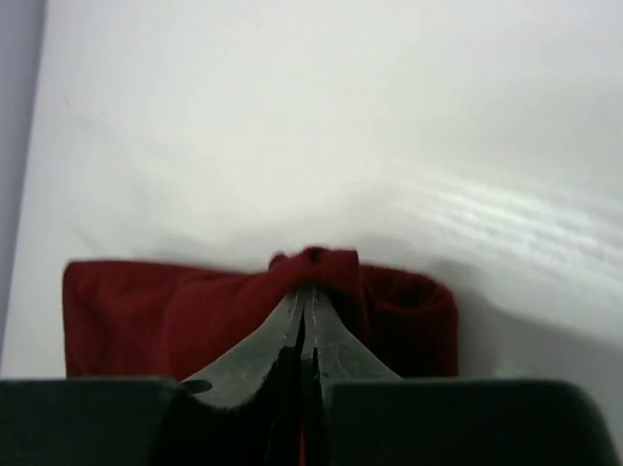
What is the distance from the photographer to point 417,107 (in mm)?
179

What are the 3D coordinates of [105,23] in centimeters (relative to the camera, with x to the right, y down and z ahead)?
(-18.6, -18.9, 43.1)

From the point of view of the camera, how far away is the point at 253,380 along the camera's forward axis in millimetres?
78

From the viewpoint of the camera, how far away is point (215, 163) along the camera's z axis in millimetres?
280

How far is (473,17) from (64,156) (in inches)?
17.61

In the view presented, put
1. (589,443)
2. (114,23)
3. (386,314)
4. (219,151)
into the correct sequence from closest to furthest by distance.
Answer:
(589,443) → (386,314) → (219,151) → (114,23)

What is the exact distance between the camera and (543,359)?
0.139m

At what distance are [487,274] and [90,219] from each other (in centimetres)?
37.3

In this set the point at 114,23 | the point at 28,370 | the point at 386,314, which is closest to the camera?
the point at 386,314

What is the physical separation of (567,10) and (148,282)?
0.231 metres

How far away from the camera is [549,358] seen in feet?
0.452

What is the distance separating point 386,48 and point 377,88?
0.016 meters

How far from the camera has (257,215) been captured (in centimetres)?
24.7

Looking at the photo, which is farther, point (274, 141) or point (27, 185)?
point (27, 185)

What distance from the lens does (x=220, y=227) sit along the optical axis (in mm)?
272

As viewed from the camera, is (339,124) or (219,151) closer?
(339,124)

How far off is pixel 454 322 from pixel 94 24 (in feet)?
1.469

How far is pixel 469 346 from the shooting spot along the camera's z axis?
0.514 ft

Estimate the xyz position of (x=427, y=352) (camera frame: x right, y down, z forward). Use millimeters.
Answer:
(39, 40, 158)

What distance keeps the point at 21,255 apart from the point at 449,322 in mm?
599

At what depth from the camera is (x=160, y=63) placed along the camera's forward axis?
34.6cm

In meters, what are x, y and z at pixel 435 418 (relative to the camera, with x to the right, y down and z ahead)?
(0.008, 0.013, 0.032)

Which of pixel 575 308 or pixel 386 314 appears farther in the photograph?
pixel 386 314
